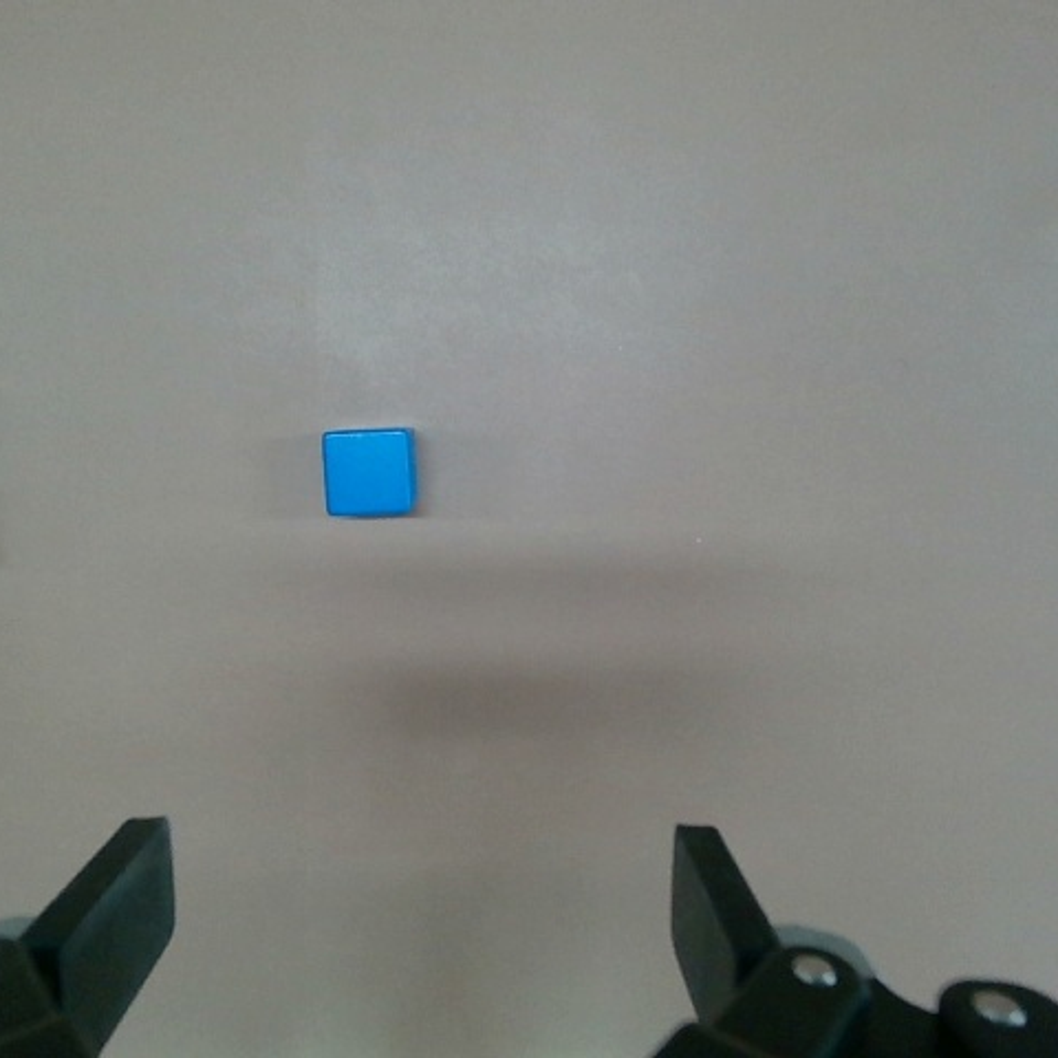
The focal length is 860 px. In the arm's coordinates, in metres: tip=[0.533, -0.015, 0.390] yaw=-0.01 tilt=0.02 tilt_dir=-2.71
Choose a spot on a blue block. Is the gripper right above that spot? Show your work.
Blue block: at (371, 463)
Going straight down, the gripper lands at: (474, 549)
Gap right in the image ≈ -0.060 m
Gap up in the image ≈ 0.058 m
Image right, in the arm's axes = (cos(yaw), sin(yaw)) = (cos(-0.01), sin(-0.01)) = (1.000, -0.010)
Image up, in the arm's axes = (-sin(yaw), cos(yaw)) = (0.010, 1.000)
Move = gap right * image right + gap up * image up = -0.060 * (1.000, -0.010) + 0.058 * (0.010, 1.000) = (-0.059, 0.059) m
Goal = tip + move = (0.533, -0.015) + (-0.059, 0.059) = (0.474, 0.044) m
Length of the move = sqrt((-0.059)^2 + 0.059^2) = 0.083 m
Lined up (within 0.02 m)? 0.083 >= 0.02, so no
